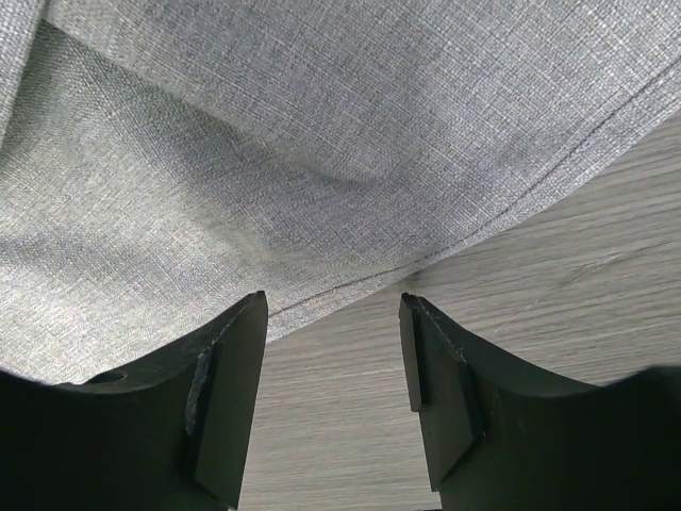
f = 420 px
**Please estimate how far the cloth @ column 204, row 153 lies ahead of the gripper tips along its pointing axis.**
It's 0.032 m.

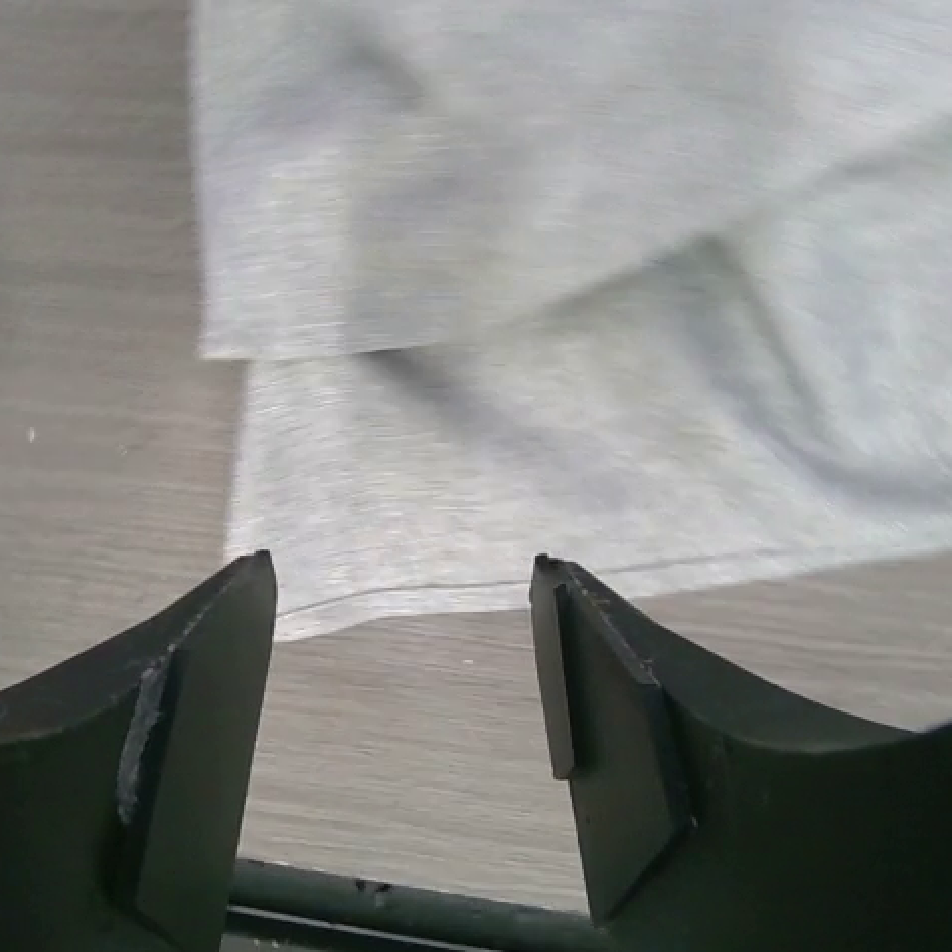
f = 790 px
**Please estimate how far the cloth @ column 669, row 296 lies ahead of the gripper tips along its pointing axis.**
It's 0.115 m.

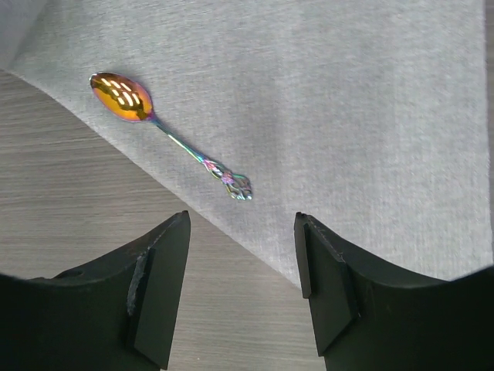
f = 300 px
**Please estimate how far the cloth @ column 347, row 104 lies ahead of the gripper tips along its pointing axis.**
It's 0.118 m.

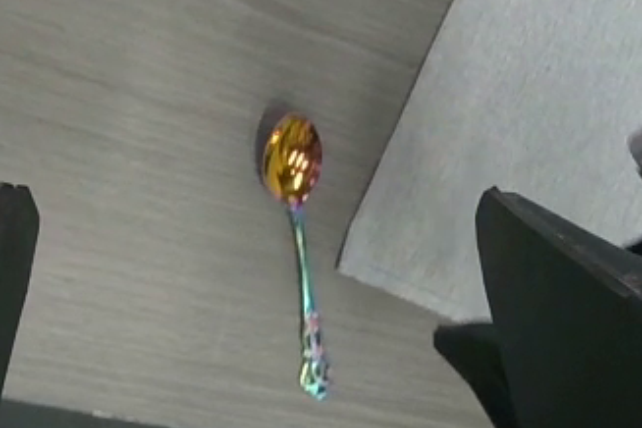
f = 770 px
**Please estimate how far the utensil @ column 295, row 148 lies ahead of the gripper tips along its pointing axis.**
It's 0.156 m.

